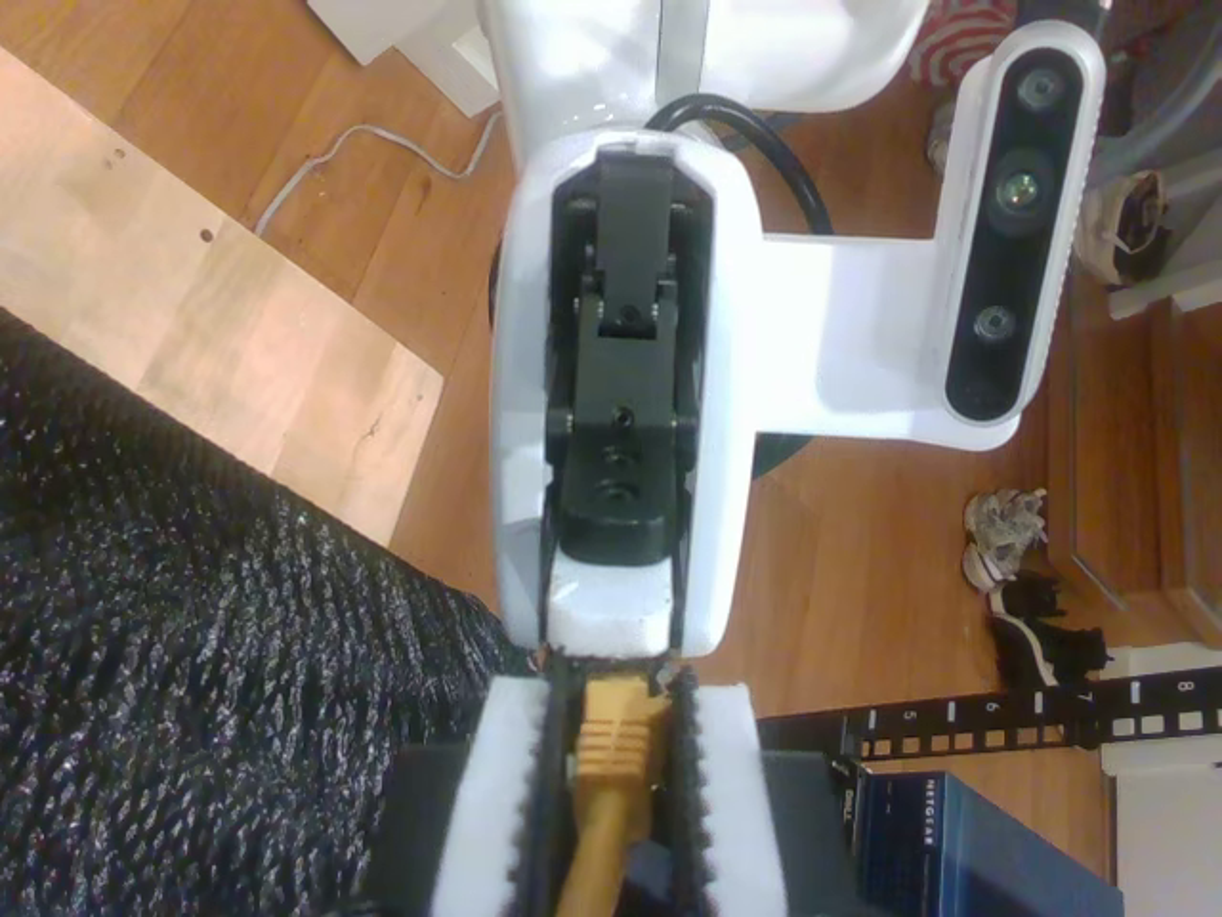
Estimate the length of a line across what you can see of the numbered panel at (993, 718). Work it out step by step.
Actual span ≈ 2.7 cm
Edges: (991, 695), (998, 752)
Apparent span = √((998 − 991)² + (752 − 695)²) = 57 px
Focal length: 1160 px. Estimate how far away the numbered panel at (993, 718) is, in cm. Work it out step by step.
Distance = focal length × actual span / apparent span = 1160 × 2.7 / 57 = 54.9 cm
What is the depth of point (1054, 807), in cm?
292.2
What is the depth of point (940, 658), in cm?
274.8
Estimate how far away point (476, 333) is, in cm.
200.2
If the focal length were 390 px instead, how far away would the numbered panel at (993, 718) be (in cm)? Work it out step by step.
Distance = focal length × actual span / apparent span = 390 × 2.7 / 57 = 18.5 cm
